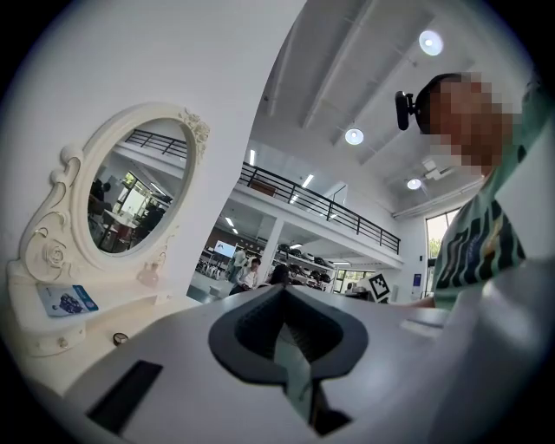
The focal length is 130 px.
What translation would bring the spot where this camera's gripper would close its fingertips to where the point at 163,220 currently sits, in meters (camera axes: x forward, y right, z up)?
(0.433, -0.603, 0.055)

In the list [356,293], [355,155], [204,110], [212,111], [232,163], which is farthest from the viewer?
[355,155]

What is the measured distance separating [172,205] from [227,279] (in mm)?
5467

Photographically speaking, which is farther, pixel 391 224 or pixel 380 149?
pixel 391 224

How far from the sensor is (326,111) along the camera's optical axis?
12.005 feet

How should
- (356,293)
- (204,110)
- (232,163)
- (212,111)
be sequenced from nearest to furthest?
(356,293) → (204,110) → (212,111) → (232,163)

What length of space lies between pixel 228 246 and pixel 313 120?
257.54 inches

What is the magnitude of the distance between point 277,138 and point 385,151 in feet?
13.53

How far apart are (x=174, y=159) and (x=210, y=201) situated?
144.70 inches

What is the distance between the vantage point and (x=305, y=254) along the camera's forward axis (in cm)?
366.2

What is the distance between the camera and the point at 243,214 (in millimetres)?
4488

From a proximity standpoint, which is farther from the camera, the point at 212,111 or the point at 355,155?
the point at 355,155

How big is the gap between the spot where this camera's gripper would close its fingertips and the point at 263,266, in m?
3.19

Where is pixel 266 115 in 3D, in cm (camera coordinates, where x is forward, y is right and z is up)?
(424.8, -49.8, 406.6)

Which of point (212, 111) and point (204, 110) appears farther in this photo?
point (212, 111)

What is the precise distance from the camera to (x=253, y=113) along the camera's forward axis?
3.343 ft

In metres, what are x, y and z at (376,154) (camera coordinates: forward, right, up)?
(3.985, 3.680, 2.512)

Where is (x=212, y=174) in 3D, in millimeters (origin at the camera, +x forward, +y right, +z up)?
(834, -467, 325)

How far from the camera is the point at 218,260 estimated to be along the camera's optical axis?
5.67 m

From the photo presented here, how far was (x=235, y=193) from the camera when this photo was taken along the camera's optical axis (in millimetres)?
3407

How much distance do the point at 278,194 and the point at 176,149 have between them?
12.259 ft

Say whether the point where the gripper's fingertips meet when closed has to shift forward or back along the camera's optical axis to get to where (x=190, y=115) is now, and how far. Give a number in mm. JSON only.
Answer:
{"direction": "forward", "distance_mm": 265}

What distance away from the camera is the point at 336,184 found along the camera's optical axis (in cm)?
507.9

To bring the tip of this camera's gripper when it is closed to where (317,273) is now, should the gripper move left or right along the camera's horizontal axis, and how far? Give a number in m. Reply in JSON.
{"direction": "right", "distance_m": 1.113}

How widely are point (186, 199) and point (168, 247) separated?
0.964 ft

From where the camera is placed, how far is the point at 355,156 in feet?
15.15

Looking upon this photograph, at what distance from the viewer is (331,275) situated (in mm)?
3779
